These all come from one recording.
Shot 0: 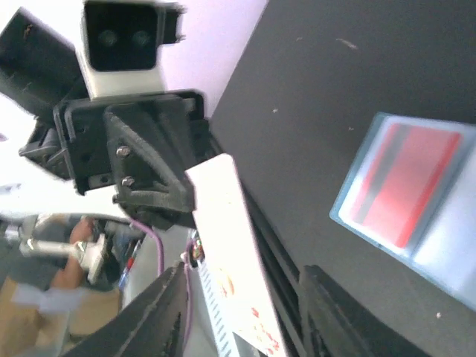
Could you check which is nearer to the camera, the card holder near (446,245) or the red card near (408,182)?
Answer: Looks like the card holder.
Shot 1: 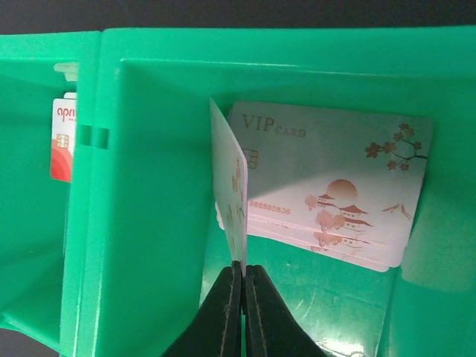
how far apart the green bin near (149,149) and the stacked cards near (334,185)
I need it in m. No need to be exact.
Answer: Straight line: 0.08 meters.
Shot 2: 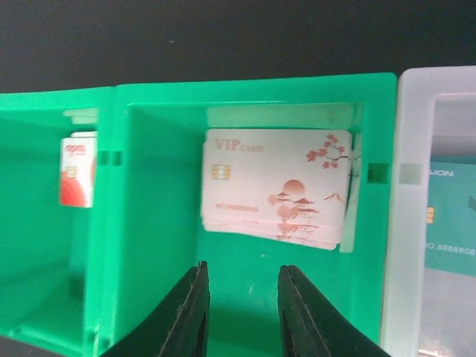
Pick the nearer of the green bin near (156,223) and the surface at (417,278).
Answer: The closer one is the surface at (417,278).
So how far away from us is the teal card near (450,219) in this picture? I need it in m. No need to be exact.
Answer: 0.14 meters, roughly.
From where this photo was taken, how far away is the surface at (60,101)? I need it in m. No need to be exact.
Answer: It's about 0.15 meters away.
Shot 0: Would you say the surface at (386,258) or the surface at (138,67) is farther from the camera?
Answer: The surface at (386,258) is more distant.
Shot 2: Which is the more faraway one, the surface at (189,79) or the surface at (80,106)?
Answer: It's the surface at (189,79).
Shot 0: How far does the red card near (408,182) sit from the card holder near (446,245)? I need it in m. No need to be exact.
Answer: I get 0.05 meters.
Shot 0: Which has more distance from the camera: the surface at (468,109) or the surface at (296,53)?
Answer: The surface at (296,53) is further away.
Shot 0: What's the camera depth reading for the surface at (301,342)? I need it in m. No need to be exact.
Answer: 0.26 meters.
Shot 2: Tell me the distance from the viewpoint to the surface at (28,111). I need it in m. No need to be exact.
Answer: Maybe 0.16 meters.
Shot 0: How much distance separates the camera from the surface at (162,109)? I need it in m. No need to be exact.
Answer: Looks like 0.18 meters.
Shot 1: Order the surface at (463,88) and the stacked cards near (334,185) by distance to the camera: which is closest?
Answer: The surface at (463,88) is nearer.
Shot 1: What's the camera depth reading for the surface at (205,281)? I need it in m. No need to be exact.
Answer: 0.17 meters from the camera.
